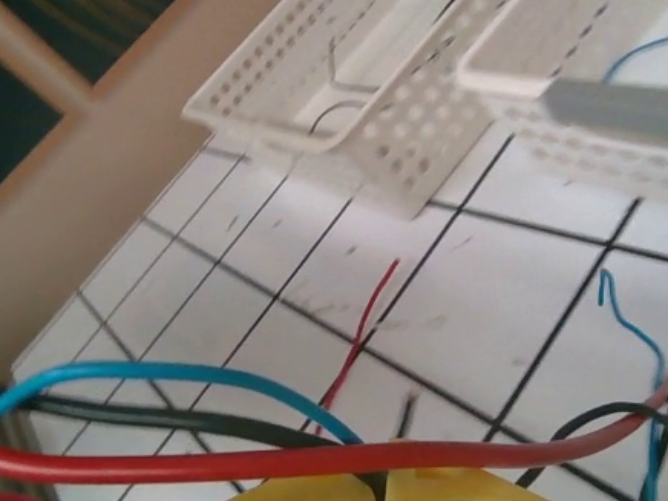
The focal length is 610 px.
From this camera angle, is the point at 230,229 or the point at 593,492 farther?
the point at 230,229

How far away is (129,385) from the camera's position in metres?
0.467

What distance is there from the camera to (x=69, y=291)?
2.335 feet

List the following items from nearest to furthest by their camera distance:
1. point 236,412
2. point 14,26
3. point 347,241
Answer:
point 236,412 → point 347,241 → point 14,26

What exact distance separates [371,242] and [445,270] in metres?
0.069

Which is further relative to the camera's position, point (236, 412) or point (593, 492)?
point (236, 412)

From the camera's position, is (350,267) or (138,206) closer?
(350,267)

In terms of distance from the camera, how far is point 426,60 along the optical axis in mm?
338

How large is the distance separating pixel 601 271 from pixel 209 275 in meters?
0.319

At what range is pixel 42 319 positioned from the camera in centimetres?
70.1

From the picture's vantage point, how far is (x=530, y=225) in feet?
1.033

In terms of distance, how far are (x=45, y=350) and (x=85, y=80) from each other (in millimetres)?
294

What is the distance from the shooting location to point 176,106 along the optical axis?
0.739m

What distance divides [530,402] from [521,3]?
0.635ft

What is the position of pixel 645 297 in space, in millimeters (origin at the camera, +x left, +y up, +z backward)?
(-133, -20, -249)

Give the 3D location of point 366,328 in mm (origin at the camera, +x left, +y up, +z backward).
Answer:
(-19, -44, -344)

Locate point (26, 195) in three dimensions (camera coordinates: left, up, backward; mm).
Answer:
(330, 59, -670)

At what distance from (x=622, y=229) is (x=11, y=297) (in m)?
0.636

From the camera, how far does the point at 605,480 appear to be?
8.50 inches

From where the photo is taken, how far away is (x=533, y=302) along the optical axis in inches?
11.17

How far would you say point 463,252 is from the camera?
334 millimetres

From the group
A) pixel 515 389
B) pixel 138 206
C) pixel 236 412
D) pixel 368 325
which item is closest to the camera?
pixel 515 389

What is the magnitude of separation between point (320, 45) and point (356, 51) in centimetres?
3.5
